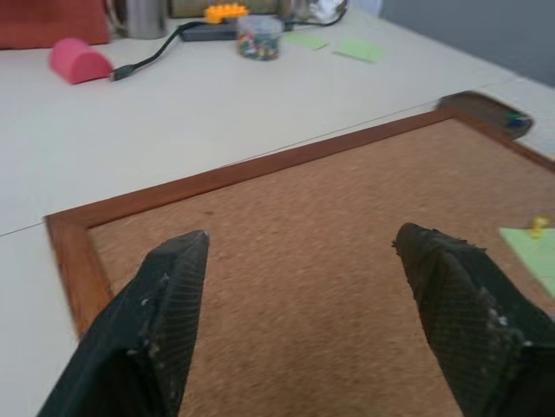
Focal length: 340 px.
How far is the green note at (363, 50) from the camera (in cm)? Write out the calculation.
Actual span ~ 6.6 cm
Opposite edges: (339, 44), (382, 55)
Span in pixels = sqrt((382 - 339)**2 + (55 - 44)**2) = 44 px
Depth = focal length * actual span / span in pixels = 340 * 6.6 / 44 = 51.0 cm
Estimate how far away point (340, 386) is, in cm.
14.2
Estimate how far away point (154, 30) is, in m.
0.433
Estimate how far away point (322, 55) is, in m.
0.468
